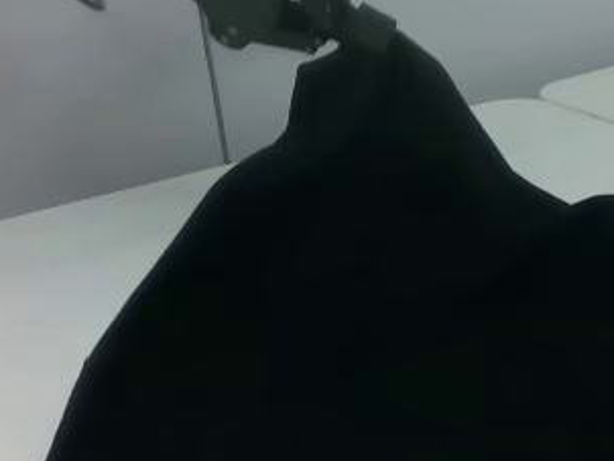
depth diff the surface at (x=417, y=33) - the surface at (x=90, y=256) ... 19.9 cm
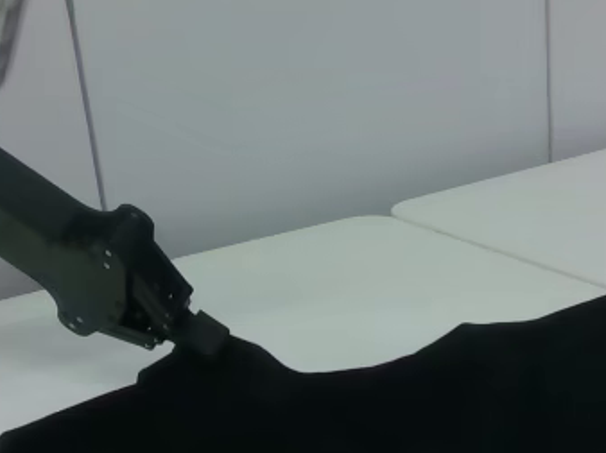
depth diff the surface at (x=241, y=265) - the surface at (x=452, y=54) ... -16.4 cm
